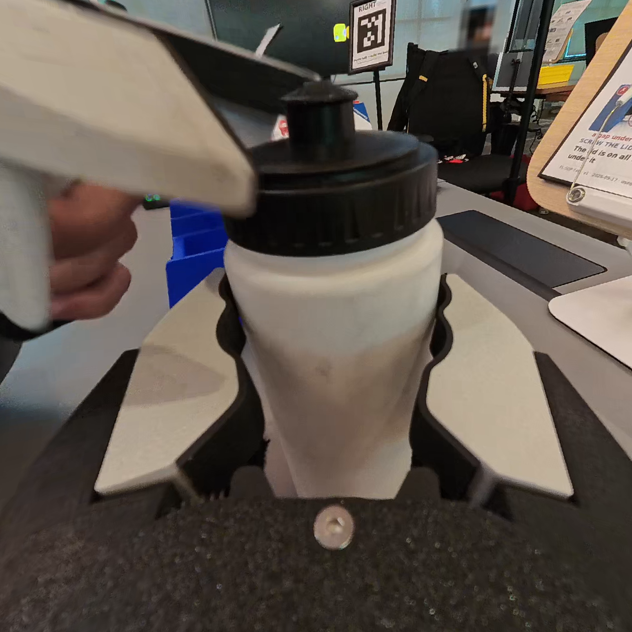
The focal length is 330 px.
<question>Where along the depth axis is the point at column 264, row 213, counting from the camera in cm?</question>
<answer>~7.8 cm.</answer>
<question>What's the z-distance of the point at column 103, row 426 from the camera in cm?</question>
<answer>~7.1 cm.</answer>
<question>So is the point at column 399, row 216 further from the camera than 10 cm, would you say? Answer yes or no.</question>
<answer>No.</answer>
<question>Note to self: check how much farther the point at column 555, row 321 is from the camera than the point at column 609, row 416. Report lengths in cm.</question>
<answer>~8.7 cm.</answer>
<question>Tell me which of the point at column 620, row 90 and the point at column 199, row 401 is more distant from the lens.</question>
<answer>The point at column 620, row 90.</answer>
